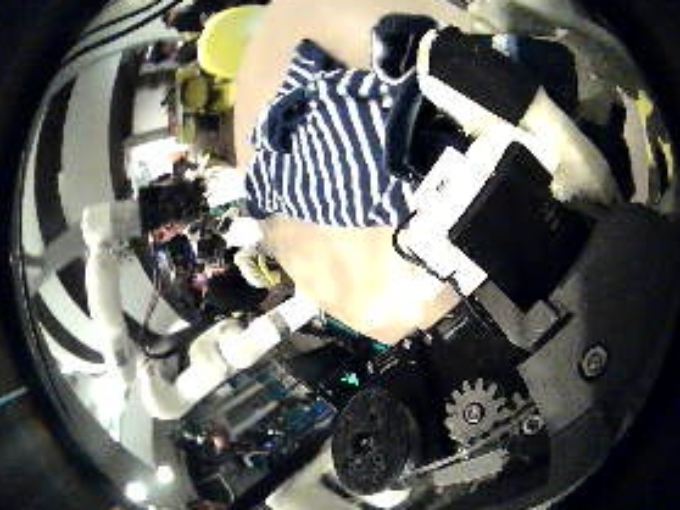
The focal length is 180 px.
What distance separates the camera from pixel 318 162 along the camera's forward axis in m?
0.263

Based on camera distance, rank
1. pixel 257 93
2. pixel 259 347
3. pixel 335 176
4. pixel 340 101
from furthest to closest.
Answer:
pixel 259 347 → pixel 257 93 → pixel 335 176 → pixel 340 101

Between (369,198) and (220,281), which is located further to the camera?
(220,281)

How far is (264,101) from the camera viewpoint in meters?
0.326

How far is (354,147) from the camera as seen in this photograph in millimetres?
217

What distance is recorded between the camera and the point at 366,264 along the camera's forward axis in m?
0.315

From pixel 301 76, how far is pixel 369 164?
0.227 m

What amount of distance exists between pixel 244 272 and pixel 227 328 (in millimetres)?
1226

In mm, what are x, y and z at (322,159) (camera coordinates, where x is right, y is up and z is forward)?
(-27, 143, 255)

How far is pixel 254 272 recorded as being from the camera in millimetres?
1598

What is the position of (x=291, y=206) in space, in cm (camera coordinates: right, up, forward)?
(-8.7, 8.6, 31.4)

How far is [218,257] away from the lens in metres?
0.368

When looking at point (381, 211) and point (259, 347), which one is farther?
point (259, 347)

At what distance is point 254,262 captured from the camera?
65.09 inches

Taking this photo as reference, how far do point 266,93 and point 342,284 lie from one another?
0.467m

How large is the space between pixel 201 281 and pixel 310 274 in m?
1.566

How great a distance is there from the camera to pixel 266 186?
351 mm

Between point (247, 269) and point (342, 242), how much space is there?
1.503 m

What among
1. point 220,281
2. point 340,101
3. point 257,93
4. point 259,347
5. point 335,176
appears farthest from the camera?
point 220,281

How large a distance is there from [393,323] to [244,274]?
157.1cm

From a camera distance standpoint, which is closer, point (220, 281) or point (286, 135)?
point (286, 135)

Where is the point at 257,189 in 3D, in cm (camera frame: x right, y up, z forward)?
(-17.9, 13.8, 35.9)

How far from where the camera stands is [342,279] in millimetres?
375
